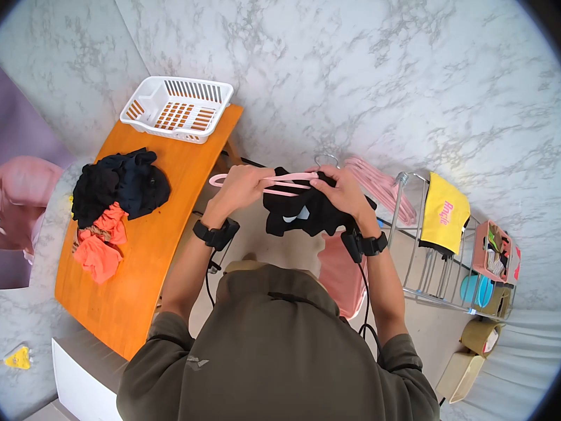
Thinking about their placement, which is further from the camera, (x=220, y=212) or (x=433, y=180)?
(x=433, y=180)

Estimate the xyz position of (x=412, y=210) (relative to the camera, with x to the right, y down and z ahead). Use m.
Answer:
(0.587, -0.004, 0.833)

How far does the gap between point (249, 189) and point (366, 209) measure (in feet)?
0.714

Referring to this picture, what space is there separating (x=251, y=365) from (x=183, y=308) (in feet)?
0.728

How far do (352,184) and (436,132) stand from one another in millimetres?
540

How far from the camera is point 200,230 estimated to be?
37.0 centimetres

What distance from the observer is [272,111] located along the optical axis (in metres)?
0.891

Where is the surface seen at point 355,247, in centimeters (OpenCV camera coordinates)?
(15.3, 7.4, 41.6)

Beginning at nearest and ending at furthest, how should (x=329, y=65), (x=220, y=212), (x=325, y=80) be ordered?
(x=220, y=212) < (x=329, y=65) < (x=325, y=80)

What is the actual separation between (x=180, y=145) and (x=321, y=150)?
65.0 cm

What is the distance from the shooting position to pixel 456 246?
689 millimetres

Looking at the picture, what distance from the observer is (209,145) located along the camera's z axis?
0.768m

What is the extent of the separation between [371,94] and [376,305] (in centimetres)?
62.7

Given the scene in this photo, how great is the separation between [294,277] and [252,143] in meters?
0.929

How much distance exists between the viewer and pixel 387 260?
1.207 feet

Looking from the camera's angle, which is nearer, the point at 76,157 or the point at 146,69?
the point at 76,157

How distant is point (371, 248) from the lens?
0.380 meters

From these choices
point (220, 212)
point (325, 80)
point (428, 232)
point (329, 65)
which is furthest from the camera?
point (428, 232)

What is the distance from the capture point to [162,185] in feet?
2.185

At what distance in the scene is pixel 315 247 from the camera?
1.493 m

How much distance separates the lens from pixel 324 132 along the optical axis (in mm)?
911

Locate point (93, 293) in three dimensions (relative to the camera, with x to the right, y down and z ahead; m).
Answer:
(-0.743, 0.328, 0.570)
